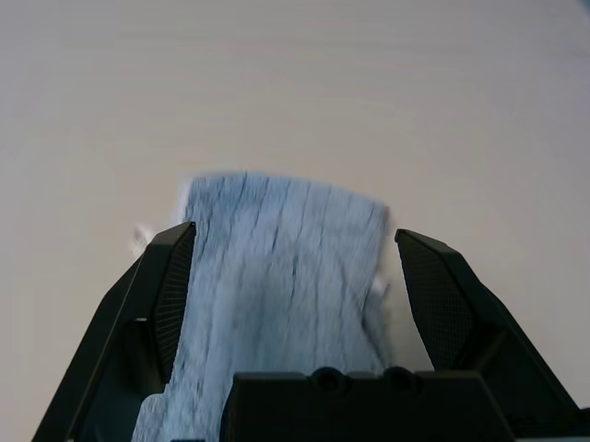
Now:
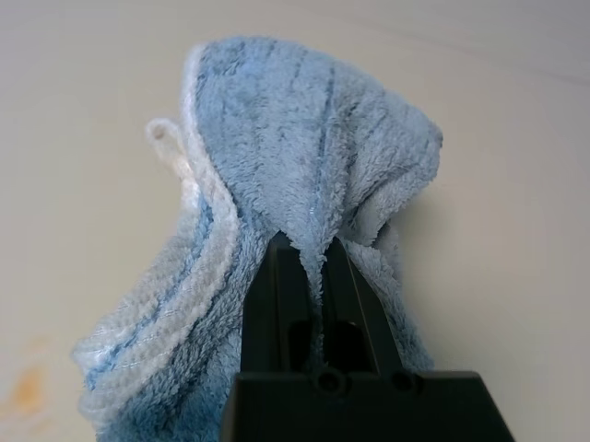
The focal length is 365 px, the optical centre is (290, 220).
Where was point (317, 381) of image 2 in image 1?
on the gripper
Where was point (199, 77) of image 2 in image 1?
moved
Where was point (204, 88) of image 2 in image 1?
moved
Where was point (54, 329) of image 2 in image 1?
out of view
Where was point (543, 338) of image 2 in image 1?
hidden
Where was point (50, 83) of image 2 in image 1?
out of view
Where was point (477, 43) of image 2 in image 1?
[347, 64]
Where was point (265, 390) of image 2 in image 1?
on the gripper
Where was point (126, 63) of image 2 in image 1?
out of view
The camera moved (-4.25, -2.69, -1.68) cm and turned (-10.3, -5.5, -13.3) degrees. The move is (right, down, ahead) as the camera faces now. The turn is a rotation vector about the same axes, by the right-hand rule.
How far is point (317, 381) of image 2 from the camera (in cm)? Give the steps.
Same point in image 1: it moves with the camera, so can't triangulate
Depth ≈ 6.2 cm
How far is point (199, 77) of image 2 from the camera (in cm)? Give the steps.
Same point in image 1: it moved, so can't triangulate
Depth ≈ 13.4 cm
